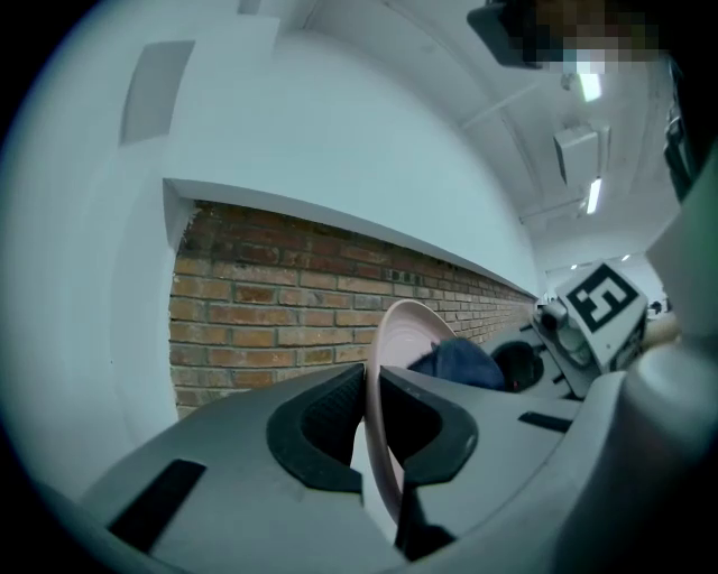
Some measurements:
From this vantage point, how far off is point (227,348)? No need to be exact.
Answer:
Close to 0.37 meters.
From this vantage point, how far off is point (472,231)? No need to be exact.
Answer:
Close to 0.88 meters.
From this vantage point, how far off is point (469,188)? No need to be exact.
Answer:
Close to 1.00 meters.
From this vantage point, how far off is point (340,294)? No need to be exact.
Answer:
Close to 0.57 meters.
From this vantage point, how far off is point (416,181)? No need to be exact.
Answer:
Close to 0.64 meters.
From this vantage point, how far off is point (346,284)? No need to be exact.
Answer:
Close to 0.58 meters.
